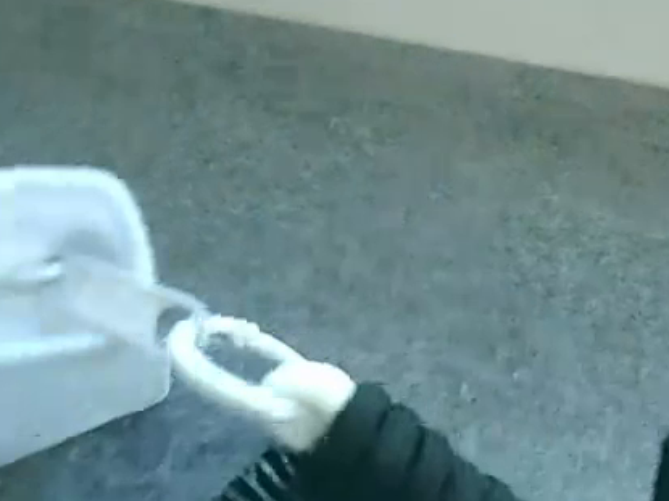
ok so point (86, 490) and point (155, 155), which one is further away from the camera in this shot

The farther one is point (155, 155).

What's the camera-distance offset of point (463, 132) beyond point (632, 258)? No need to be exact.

Just about 72 mm.

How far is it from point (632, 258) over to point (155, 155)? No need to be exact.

They're about 257 mm apart.

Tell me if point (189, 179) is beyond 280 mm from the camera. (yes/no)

yes

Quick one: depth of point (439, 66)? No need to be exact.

The camera is 460 mm from point (439, 66).

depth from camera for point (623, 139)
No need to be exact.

I'd estimate 407 mm.

